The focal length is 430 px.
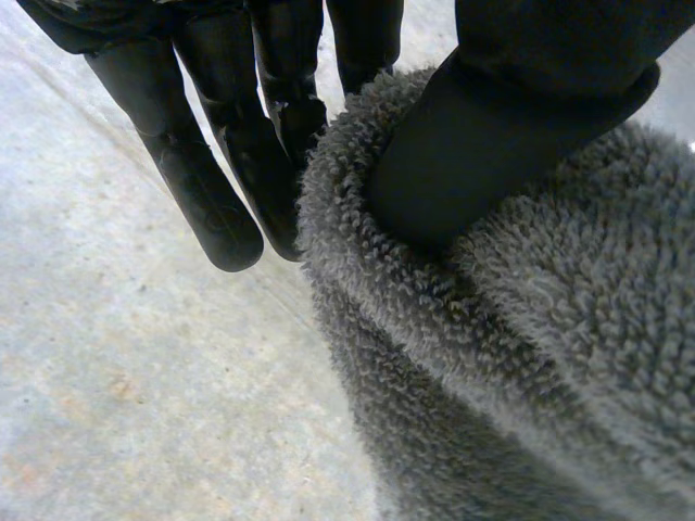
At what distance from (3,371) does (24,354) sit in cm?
3.1

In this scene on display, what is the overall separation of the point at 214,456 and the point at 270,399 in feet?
0.353

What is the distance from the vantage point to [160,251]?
25.05 inches

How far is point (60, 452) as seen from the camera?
1.838 feet

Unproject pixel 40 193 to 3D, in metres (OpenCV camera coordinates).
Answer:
(-0.446, -0.102, 0.612)

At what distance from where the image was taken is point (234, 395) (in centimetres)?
62.1

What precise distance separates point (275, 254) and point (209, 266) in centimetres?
10.2

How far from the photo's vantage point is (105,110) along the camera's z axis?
0.655 meters

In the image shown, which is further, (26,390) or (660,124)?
(660,124)

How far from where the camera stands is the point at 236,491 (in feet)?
1.958

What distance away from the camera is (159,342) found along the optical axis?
0.612 metres

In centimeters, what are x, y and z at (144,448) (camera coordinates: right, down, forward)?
(-28.0, 25.5, 58.3)

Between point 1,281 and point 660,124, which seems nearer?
point 1,281

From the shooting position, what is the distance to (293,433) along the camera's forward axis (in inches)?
24.76

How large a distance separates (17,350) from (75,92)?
1.278 ft

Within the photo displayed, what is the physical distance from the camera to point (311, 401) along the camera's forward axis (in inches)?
25.34

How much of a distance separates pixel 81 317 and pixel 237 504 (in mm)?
342

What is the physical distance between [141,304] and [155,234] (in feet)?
0.346

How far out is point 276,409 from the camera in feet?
2.067

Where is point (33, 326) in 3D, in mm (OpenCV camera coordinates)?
(-433, 85, 580)

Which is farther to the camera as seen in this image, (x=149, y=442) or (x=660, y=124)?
(x=660, y=124)
